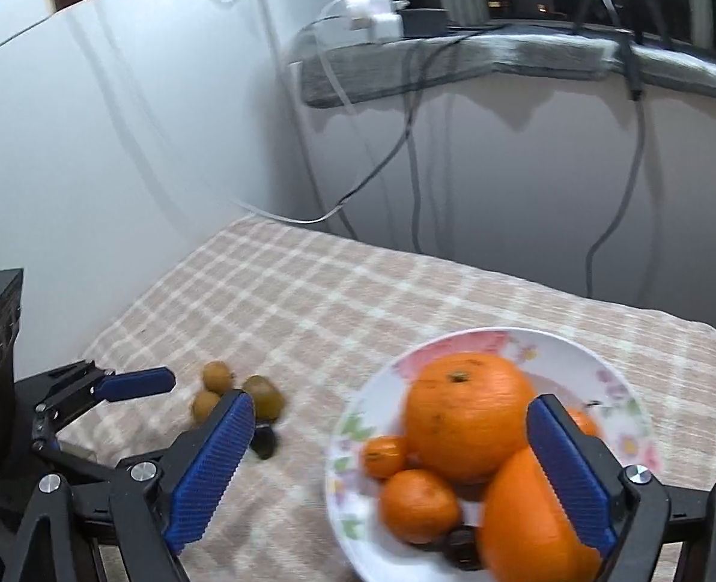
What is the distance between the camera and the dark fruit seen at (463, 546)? 13.7 cm.
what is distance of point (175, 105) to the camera 40.3 cm.
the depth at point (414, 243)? 57.5 cm.
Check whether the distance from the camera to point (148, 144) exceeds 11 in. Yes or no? Yes.
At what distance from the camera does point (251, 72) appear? 47.2 cm.
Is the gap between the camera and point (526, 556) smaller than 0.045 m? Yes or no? No.
